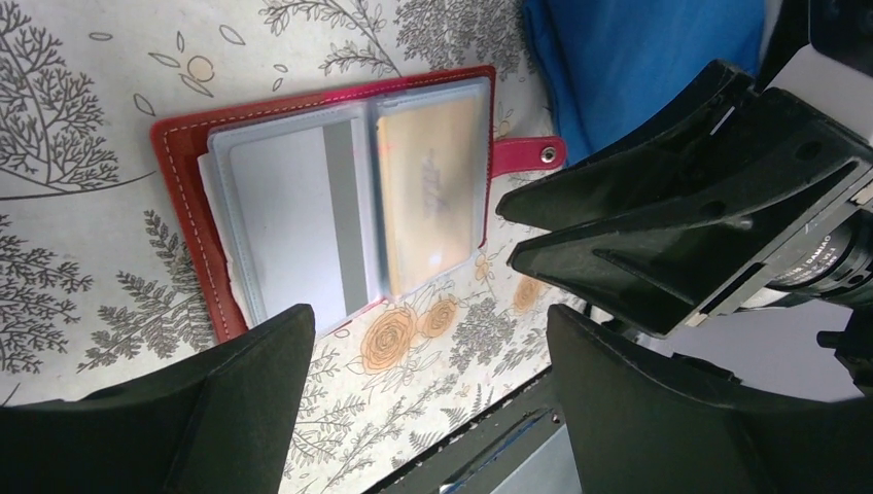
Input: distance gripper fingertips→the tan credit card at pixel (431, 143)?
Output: Approximately 7.9 centimetres
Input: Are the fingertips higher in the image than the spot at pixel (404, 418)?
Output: Yes
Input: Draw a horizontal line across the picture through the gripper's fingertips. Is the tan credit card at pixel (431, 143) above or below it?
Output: Above
